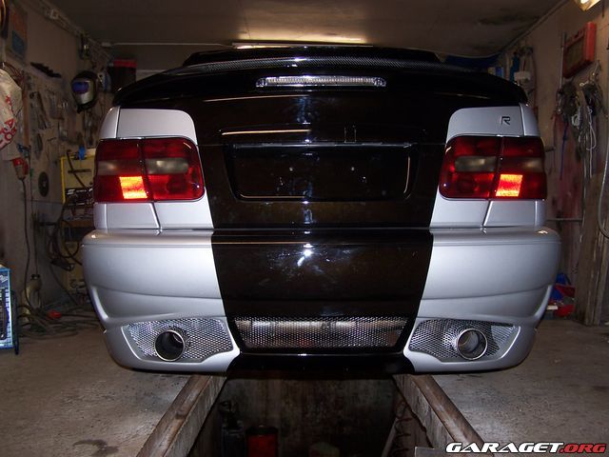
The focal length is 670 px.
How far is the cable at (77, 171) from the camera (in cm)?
485.0
